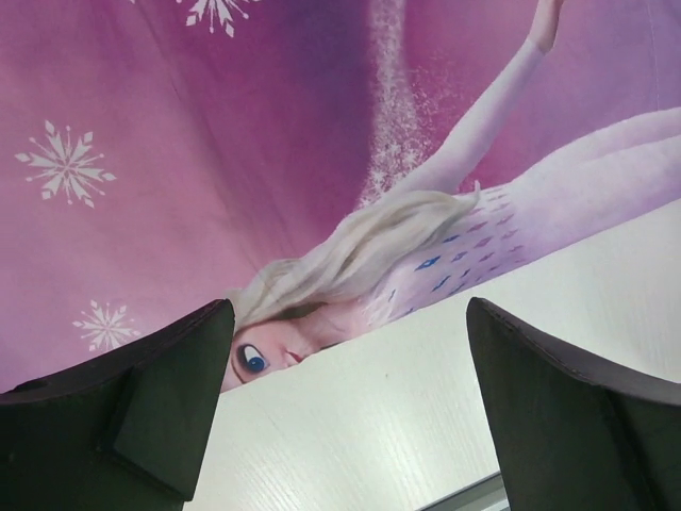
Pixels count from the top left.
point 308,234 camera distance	23.9 cm
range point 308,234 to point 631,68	21.2 cm
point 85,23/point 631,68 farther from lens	point 631,68
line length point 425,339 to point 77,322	21.0 cm
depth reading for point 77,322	23.4 cm
